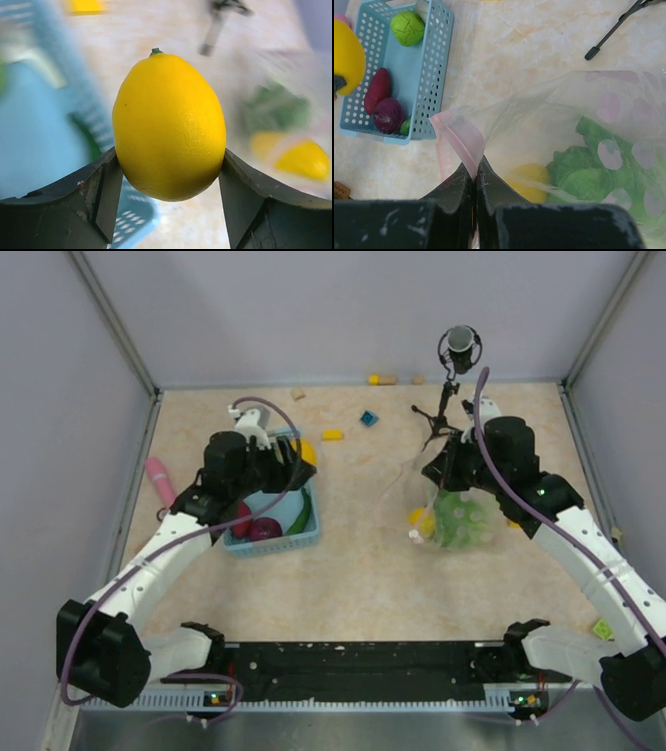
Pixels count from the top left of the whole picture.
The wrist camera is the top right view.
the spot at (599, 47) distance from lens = 35.6 cm
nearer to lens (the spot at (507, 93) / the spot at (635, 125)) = the spot at (635, 125)
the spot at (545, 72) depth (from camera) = 38.2 cm
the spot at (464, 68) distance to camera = 44.4 cm
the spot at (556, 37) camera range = 38.2 cm
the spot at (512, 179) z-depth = 37.6 cm
